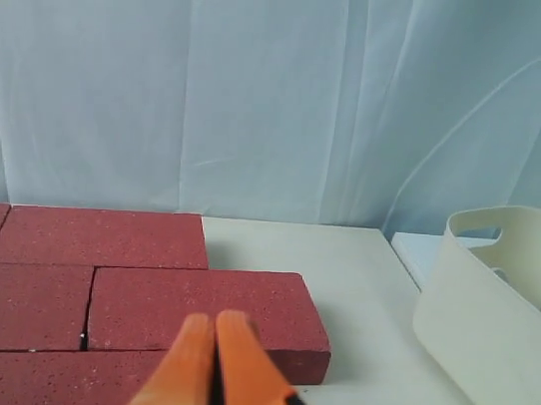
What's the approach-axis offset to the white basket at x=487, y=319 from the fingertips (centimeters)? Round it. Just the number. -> 29
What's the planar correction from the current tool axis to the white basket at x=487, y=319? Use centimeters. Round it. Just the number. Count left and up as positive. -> [-25, -17]
